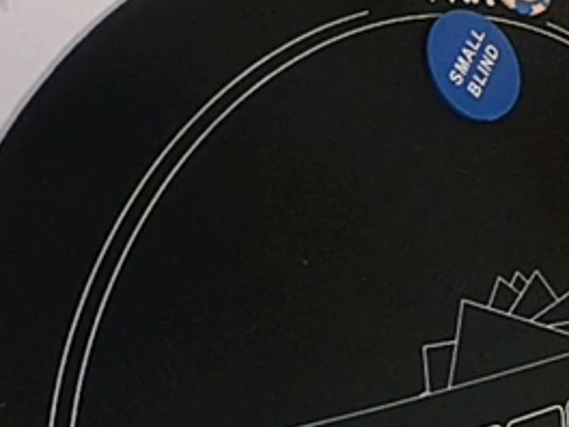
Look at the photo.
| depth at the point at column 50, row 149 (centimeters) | 22 |
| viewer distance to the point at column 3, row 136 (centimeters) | 22 |
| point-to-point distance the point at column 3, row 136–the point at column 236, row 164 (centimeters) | 8 |
